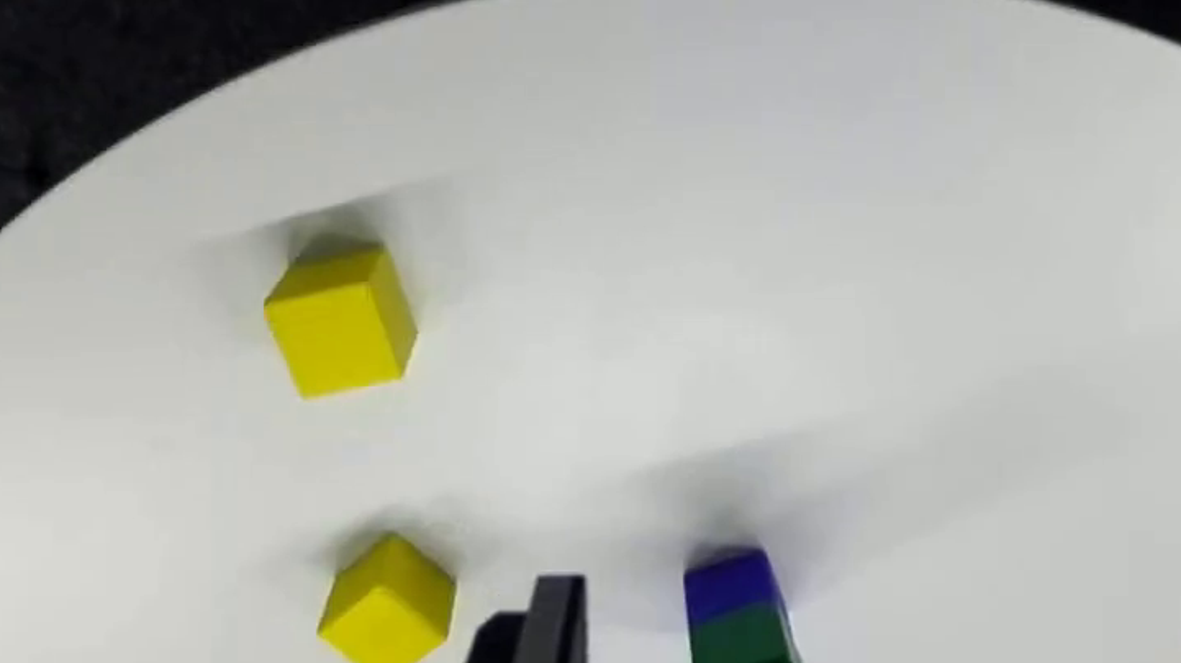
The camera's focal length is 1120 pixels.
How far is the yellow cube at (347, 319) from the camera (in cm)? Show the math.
Physical size ≈ 6.1 cm
Edges: (277, 343), (405, 300)
Apparent size = √((405 − 277)² + (343 − 300)²) = 135 px
Depth = focal length × physical size ÷ apparent size = 1120 × 6.1 ÷ 135 = 50.6 cm
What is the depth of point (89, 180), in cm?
51.8
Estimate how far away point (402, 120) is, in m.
0.51
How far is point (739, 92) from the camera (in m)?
0.51
